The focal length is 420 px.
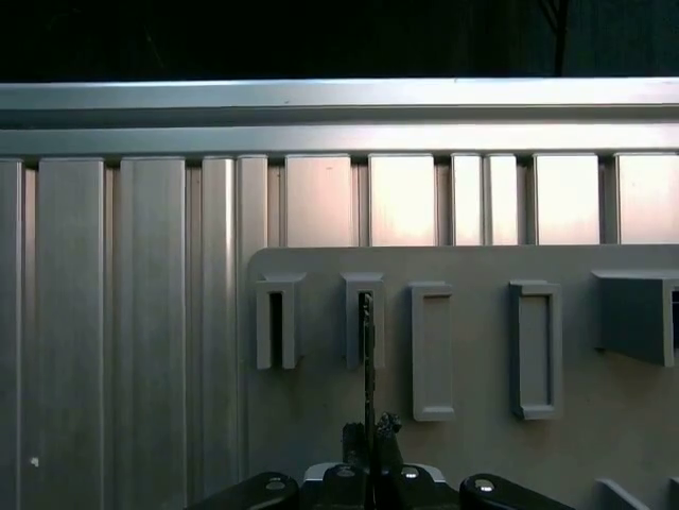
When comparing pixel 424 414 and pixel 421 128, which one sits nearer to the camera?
pixel 424 414

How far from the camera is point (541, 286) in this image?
18.2cm

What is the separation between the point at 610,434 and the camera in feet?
0.63

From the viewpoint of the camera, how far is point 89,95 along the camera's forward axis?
20.0cm

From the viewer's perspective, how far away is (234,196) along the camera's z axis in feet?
0.66

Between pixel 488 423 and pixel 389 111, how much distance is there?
0.501ft

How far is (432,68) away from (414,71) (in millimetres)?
46

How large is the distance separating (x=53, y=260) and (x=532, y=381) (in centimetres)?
22.8

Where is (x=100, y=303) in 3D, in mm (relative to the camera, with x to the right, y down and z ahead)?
(-113, 20, 199)

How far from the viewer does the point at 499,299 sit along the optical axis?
19.2cm

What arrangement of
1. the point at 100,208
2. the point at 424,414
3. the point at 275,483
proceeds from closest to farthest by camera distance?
the point at 275,483 < the point at 424,414 < the point at 100,208

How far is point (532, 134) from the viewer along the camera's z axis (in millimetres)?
201

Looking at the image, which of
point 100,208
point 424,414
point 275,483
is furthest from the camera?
point 100,208

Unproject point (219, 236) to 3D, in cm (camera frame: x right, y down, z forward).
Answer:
(-5.6, -1.2, 20.0)

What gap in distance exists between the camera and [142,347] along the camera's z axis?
19.8 centimetres

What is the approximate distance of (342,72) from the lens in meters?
1.04

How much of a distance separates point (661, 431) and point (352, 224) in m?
0.17

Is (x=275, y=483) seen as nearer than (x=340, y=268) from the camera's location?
Yes

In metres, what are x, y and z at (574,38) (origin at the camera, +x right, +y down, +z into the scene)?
(0.601, -0.563, 1.056)

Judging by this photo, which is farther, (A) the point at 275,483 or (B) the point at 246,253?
(B) the point at 246,253

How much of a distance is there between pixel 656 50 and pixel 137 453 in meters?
1.40

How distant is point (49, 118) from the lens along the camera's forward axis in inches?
7.98

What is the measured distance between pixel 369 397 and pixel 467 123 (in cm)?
13.6
